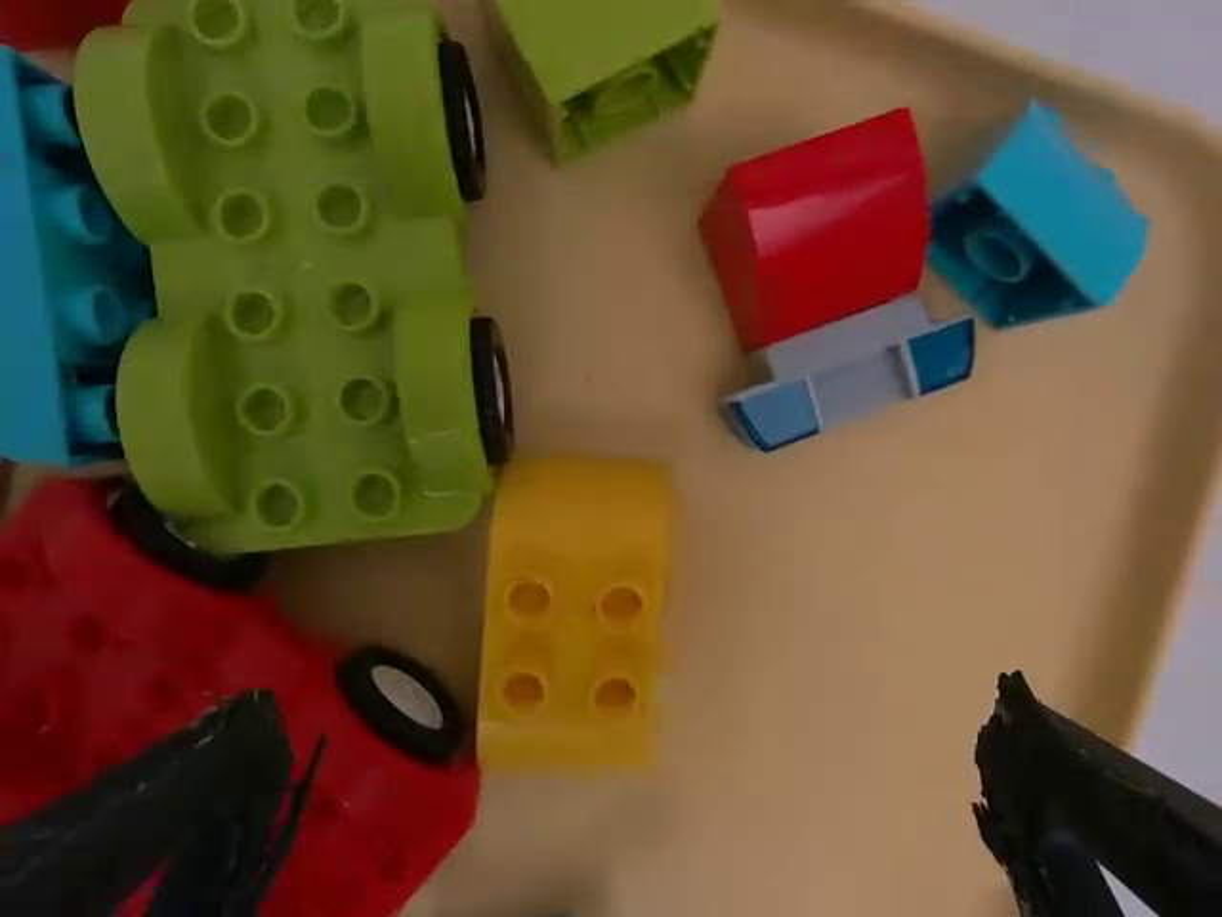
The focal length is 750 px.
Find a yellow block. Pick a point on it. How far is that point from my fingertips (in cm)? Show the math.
Where the fingertips would meet: at (631, 736), depth ≈ 9.5 cm
Yellow block: at (573, 618), depth ≈ 13.4 cm
Forward = object depth − fingertip depth = 13.4 − 9.5 = 3.9 cm
Right of the fingertips ≈ -1.0 cm
Down from the fingertips ≈ -0.7 cm
Straight-line distance = √(forward² + right² + down²) = √(3.9² + (-1.0)² + (-0.7)²) = 4.1 cm
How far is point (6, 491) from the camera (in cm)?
14.2
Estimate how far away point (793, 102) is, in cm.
15.4
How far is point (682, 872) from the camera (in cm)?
15.9
